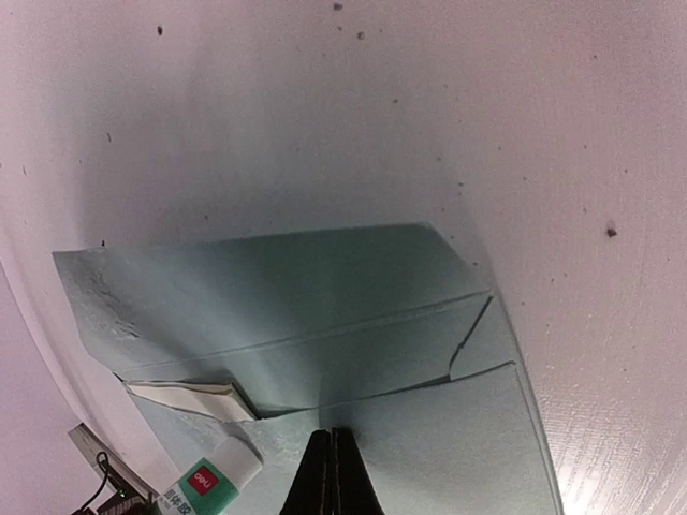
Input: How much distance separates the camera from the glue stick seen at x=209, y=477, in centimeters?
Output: 11.0 centimeters
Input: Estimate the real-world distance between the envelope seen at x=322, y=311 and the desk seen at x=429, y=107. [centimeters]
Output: 4.6 centimeters
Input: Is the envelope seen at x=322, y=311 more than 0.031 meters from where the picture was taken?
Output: Yes
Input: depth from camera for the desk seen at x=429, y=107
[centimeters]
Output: 5.1 centimeters
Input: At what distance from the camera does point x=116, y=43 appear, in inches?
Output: 3.2 inches
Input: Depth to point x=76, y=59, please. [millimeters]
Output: 95 millimeters
